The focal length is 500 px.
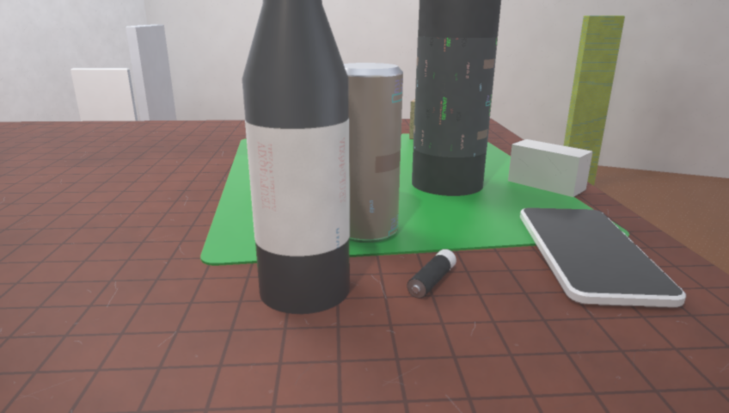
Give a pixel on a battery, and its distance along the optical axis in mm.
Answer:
[431, 274], 326 mm

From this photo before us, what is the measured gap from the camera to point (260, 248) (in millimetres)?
301

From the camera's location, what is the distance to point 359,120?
1.167ft

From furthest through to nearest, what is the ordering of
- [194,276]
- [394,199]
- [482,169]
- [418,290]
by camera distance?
[482,169], [394,199], [194,276], [418,290]

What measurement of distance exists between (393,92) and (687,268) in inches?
9.86

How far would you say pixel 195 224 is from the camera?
43.4cm

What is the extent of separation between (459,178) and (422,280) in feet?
0.646

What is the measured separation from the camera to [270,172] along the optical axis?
10.81 inches

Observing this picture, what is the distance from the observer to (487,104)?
477mm

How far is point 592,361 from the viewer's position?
10.43 inches

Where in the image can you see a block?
[549,167]

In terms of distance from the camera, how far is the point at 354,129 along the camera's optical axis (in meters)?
0.359

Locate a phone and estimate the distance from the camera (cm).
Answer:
(598,260), 35.2 cm

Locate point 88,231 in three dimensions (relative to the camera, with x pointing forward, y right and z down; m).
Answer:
(0.417, -0.232, 0.021)

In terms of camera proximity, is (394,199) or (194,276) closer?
(194,276)

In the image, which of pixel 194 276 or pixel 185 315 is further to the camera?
pixel 194 276

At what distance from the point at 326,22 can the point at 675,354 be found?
0.858ft

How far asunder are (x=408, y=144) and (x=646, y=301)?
423 mm

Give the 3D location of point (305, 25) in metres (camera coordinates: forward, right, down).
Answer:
(0.256, -0.030, -0.093)

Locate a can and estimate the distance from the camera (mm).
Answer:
(374, 150), 364 mm

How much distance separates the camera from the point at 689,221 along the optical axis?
7.462 ft
